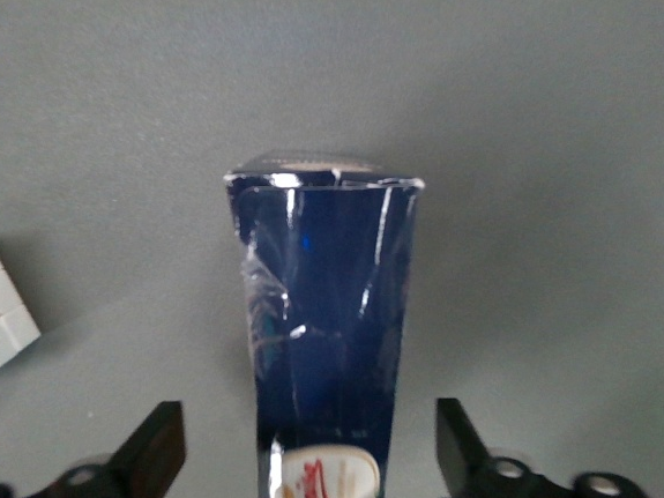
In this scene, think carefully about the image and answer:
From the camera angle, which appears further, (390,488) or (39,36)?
(390,488)

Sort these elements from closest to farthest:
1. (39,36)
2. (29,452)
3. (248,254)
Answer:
(248,254) → (39,36) → (29,452)

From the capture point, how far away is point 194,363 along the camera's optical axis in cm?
22.6

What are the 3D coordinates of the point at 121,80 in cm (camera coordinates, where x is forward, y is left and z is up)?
(19.2, 8.9, 7.2)

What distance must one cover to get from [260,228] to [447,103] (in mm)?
127

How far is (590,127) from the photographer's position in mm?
214

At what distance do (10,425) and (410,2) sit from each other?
0.280m

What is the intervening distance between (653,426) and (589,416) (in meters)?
0.043

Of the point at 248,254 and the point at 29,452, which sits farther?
the point at 29,452

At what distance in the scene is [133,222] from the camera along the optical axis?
207mm

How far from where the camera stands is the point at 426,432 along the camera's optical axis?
248mm

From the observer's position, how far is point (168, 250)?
211 mm

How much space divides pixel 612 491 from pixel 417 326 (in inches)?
5.58

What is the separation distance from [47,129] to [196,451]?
17.3cm

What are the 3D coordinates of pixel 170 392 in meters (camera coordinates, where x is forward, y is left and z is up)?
(0.229, 0.083, -0.073)

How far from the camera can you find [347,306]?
12.8 centimetres

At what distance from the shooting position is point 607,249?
0.757ft

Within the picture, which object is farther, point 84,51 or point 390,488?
point 390,488

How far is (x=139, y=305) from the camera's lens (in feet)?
0.710

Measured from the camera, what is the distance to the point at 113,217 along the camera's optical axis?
0.206 metres

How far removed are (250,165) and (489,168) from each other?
11.3 centimetres

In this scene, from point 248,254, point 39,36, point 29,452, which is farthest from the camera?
point 29,452

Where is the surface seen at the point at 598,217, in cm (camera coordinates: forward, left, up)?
(22.6, -13.6, 1.6)
